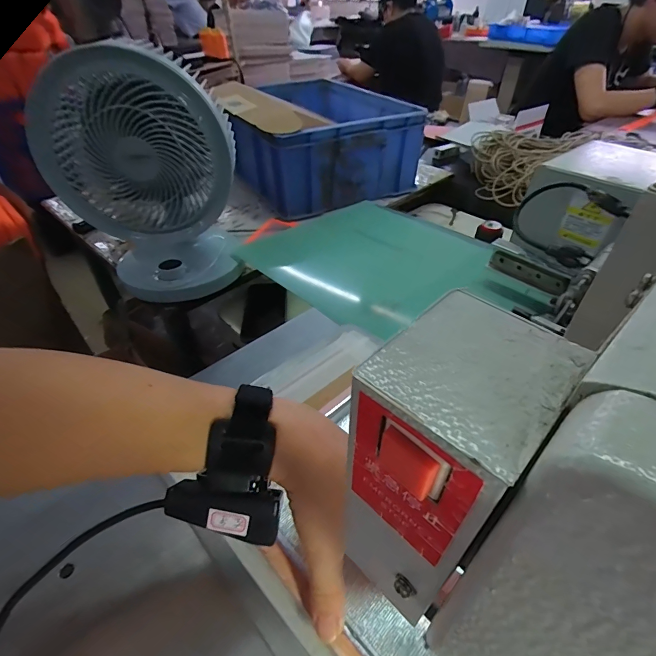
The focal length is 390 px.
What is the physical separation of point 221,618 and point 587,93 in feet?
5.544

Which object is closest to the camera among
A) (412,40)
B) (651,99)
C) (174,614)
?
(174,614)

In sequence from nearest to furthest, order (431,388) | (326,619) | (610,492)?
(610,492)
(431,388)
(326,619)

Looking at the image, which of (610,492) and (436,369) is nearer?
(610,492)

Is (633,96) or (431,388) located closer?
(431,388)

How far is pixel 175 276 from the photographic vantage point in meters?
0.562

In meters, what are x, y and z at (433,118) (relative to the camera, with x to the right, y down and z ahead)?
(0.374, -0.741, 1.376)

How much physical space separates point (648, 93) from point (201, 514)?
176.7cm

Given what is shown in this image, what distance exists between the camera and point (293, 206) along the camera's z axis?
774mm

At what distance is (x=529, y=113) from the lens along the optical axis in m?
1.029

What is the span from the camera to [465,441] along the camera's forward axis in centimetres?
8.4

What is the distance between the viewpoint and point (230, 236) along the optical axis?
741 mm

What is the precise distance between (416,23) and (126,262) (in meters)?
1.909

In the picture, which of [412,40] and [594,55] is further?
[412,40]

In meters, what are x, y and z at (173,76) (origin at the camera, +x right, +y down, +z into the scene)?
(-0.166, -0.269, 0.418)

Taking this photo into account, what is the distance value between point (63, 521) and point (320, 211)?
0.661 metres

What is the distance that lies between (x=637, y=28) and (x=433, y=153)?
2.942ft

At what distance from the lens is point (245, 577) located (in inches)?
14.10

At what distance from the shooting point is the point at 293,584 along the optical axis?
26.3cm

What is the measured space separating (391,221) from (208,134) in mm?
374

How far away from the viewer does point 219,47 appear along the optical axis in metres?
1.292

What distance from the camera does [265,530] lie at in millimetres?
242

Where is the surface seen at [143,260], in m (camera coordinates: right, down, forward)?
(-0.275, -0.101, 0.581)
